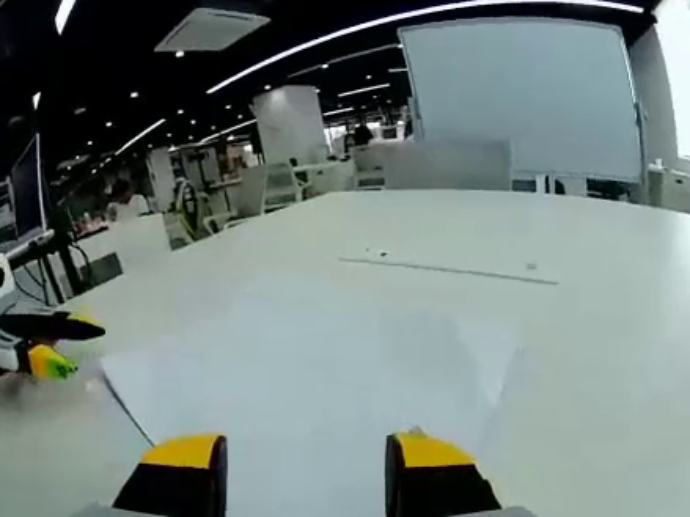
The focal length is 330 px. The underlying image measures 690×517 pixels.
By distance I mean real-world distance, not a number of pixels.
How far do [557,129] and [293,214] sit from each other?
38.38 inches

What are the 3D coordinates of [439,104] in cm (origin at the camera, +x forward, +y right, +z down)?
(109.7, 35.8, -57.1)

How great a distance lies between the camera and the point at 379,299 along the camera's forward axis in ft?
1.100

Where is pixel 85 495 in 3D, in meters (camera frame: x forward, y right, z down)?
(0.115, -0.157, 0.145)

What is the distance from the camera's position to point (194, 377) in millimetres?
238

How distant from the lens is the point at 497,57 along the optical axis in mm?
934

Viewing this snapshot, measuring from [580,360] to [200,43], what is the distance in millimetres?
3988

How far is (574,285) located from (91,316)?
665mm

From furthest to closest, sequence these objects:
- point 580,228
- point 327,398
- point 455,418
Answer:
point 580,228 → point 327,398 → point 455,418

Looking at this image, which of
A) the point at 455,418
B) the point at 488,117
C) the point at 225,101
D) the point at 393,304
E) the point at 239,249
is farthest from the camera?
the point at 225,101

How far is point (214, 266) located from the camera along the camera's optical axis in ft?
1.788

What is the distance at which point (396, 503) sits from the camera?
0.239 ft

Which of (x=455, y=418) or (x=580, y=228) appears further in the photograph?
(x=580, y=228)

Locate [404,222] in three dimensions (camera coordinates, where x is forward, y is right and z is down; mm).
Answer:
(627, 115, -70)

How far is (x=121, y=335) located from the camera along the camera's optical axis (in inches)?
13.07

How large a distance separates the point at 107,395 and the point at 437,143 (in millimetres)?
1108

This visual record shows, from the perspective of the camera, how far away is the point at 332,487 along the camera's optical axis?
0.135 metres

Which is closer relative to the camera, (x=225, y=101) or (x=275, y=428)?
(x=275, y=428)

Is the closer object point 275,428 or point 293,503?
point 293,503

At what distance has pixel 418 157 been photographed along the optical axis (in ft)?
3.599

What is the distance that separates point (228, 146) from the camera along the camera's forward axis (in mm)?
4964

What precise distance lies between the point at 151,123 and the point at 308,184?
3.167 meters

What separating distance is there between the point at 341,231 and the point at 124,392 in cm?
46.8
